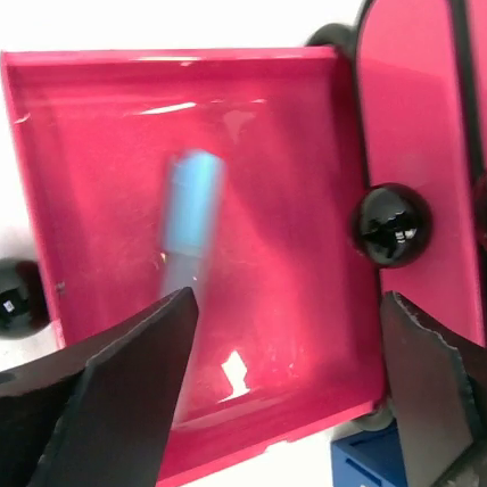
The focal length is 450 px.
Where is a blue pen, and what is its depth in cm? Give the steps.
Pixel: (192, 227)
Edge pixels: (162, 223), (215, 229)
Apparent size = √((215 − 162)² + (229 − 223)²) = 53 px
Physical size ≈ 2.4 cm
Distance = focal length × physical size / apparent size = 450 × 2.4 / 53 = 20.4 cm
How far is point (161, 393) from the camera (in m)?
0.12
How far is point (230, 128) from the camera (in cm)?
21.4
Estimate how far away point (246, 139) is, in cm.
21.7
